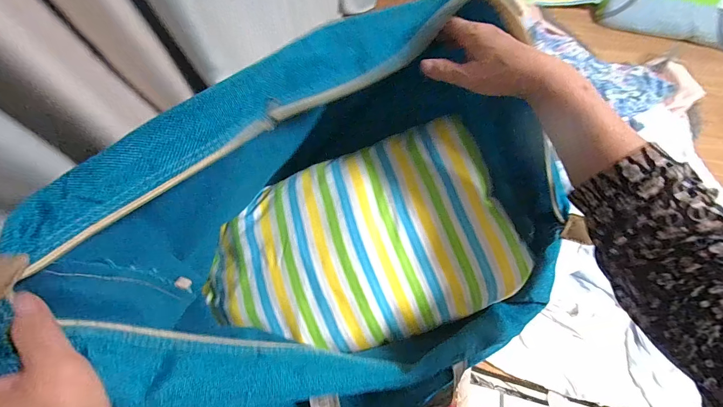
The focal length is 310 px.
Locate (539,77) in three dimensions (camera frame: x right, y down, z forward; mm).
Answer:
(161, -114, 280)

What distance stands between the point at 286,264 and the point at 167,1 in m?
0.35

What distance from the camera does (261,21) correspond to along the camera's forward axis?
0.60m

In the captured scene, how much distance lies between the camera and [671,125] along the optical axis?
1053mm

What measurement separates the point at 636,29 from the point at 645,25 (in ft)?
0.12

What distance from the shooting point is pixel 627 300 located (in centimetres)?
28.5

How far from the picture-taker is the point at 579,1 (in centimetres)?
139.1

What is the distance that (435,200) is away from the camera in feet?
1.35

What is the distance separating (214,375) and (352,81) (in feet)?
1.03

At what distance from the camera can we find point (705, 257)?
0.23m

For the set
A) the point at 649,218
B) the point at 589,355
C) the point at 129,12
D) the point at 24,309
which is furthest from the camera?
the point at 589,355

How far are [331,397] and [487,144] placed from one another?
0.36 meters

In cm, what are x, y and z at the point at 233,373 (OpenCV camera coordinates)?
(-11.9, 15.8, 28.7)

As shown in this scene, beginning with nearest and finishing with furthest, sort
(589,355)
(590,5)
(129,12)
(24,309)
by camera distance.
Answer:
(24,309), (129,12), (589,355), (590,5)

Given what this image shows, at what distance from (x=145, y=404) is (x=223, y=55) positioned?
1.455 ft

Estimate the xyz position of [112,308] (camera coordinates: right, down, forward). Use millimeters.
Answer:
(-209, 88, 259)

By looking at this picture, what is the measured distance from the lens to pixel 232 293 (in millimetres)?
423

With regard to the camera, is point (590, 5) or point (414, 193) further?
point (590, 5)

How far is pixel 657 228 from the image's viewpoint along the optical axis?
255 mm

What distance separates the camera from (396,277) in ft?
1.31

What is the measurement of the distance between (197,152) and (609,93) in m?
1.28

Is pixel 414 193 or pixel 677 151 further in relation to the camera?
pixel 677 151

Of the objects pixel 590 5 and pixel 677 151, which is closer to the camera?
pixel 677 151
